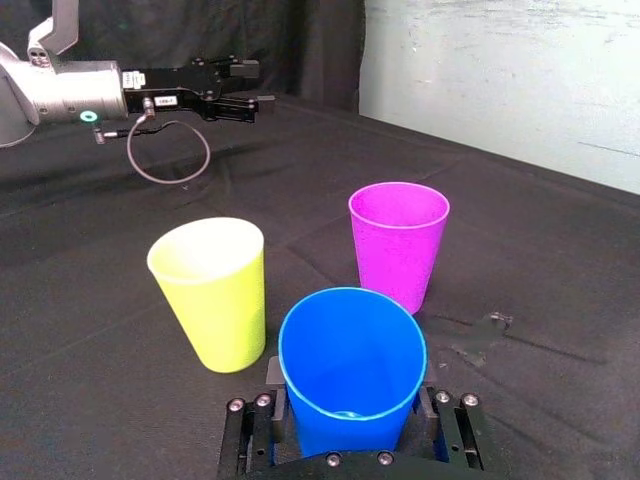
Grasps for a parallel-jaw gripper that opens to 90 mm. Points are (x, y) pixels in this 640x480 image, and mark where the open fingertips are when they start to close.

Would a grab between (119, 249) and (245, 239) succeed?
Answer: No

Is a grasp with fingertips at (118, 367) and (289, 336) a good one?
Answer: No

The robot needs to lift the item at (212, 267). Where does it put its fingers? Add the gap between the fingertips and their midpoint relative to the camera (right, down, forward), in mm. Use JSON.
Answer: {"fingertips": [[142, 307], [285, 269]], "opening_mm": 85, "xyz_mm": [-64, 25, 235]}

